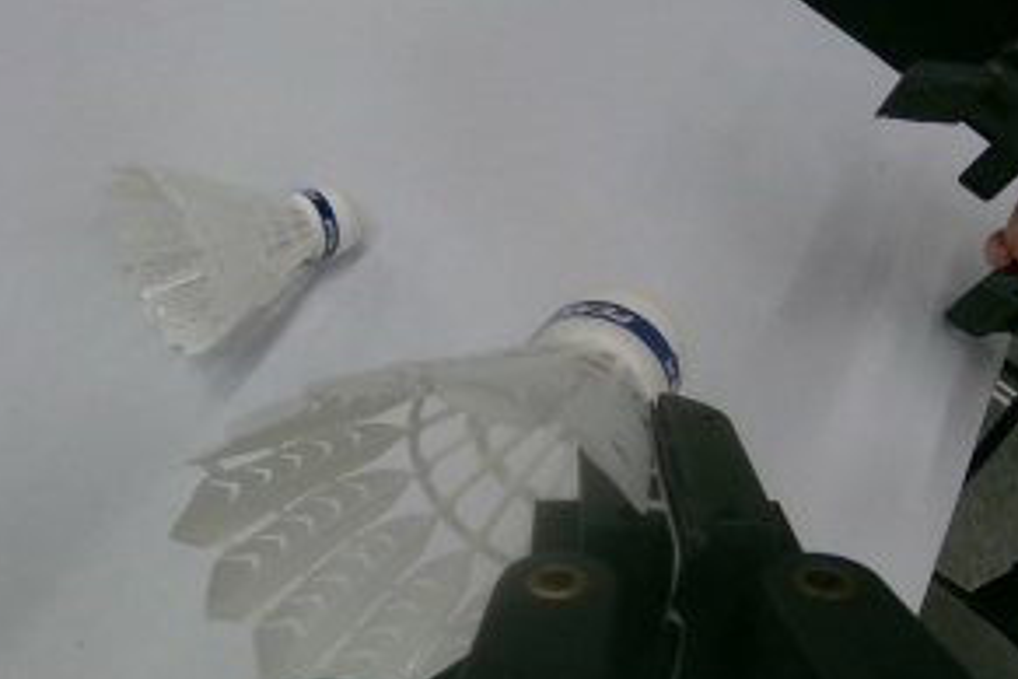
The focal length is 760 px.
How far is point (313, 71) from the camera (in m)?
0.330
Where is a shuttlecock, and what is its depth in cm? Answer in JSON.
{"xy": [222, 243], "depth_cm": 24.3}
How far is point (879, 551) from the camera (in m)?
0.335
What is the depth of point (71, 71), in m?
0.293
